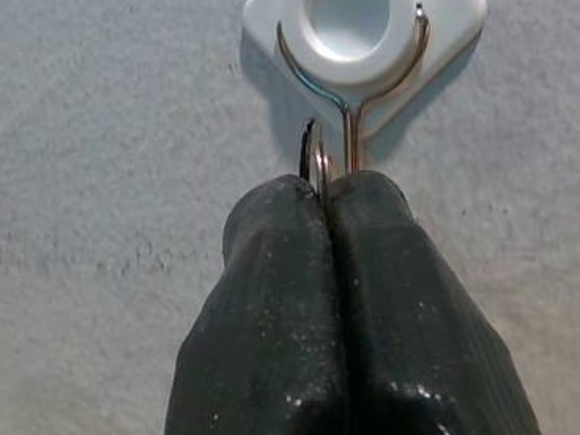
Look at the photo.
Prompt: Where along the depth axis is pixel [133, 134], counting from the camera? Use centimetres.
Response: About 16.7 centimetres.

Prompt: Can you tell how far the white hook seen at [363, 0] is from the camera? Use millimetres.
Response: Around 124 millimetres.

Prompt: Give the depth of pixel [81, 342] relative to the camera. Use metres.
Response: Approximately 0.196 metres.

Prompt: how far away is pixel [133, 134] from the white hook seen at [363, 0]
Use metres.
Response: 0.074 metres or so.

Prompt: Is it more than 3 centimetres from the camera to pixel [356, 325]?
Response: Yes

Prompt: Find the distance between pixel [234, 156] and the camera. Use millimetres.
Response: Maybe 154 millimetres.

